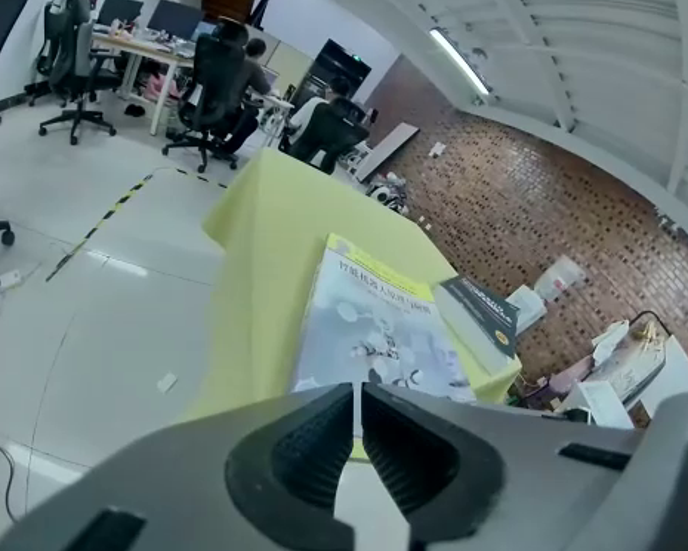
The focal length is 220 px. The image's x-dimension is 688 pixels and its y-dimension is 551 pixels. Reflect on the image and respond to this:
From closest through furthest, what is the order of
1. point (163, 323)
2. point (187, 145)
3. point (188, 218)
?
1. point (163, 323)
2. point (188, 218)
3. point (187, 145)

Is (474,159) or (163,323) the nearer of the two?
(163,323)

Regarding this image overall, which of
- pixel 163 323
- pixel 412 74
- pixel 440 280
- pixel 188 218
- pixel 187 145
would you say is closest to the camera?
pixel 440 280

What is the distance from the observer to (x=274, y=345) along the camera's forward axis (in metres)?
0.17

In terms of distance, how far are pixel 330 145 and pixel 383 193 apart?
2119mm

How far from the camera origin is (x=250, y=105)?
1.60m

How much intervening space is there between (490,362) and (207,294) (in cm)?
112.3

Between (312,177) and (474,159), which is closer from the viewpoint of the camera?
(312,177)

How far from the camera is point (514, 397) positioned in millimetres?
1694

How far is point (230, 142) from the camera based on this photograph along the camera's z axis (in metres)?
1.85

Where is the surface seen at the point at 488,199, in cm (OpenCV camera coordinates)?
(197.3, -105.4, 263.9)

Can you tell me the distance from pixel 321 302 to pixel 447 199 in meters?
3.62

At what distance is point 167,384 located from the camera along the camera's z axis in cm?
63.3

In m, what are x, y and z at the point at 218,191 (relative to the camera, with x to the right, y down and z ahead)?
(-0.989, -0.653, 1.585)

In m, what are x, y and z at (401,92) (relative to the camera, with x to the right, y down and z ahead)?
(1.546, -5.119, 5.114)

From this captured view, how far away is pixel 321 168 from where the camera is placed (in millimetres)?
1946

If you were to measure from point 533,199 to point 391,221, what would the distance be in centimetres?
274.9

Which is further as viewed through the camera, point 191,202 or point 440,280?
point 191,202

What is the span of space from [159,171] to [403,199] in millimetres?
3434

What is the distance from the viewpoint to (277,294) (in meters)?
0.21

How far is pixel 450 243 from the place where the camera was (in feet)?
9.73

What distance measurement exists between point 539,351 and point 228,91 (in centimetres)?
357.2

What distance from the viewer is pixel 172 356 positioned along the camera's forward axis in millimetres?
708
